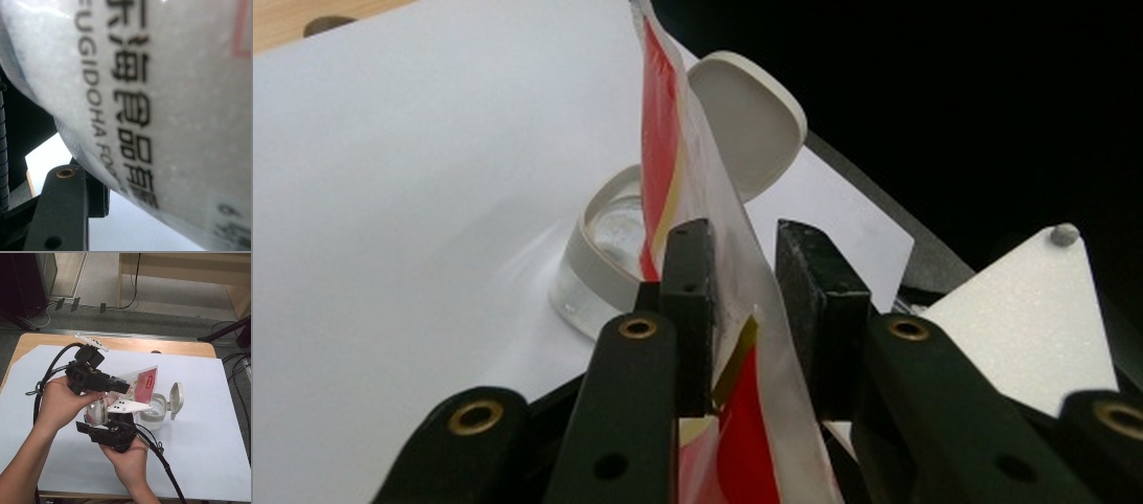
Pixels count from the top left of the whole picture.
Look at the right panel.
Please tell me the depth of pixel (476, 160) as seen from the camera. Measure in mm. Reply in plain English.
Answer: The range from the camera to pixel (476, 160) is 338mm.
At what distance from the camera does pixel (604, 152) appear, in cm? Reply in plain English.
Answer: In this image, the depth of pixel (604, 152) is roughly 39.1cm.
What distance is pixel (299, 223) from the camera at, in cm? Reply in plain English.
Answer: Looking through the camera, pixel (299, 223) is about 27.2cm away.
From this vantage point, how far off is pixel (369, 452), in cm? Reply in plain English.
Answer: Relative to the camera, pixel (369, 452) sits at a depth of 23.6cm.
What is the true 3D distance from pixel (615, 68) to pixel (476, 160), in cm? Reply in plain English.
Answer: Going straight from pixel (615, 68) to pixel (476, 160) covers 17.3cm.
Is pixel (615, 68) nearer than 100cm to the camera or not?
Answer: Yes
